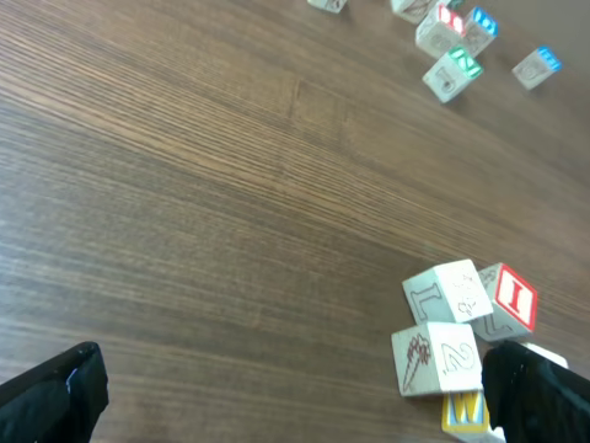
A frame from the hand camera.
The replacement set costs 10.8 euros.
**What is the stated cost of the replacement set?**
The stated cost of the replacement set is 10.8 euros.

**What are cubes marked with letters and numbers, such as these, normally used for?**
Children's play and early learning

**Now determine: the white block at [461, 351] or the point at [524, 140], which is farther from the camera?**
The point at [524, 140].

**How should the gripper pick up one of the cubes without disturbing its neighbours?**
It should grasp the cube gently by two opposite exposed sides and lift it straight up.

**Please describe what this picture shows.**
The picture shows two groups of small alphabet blocks on a brown wood-grain surface, with the dark tips of a gripper at the lower edge.

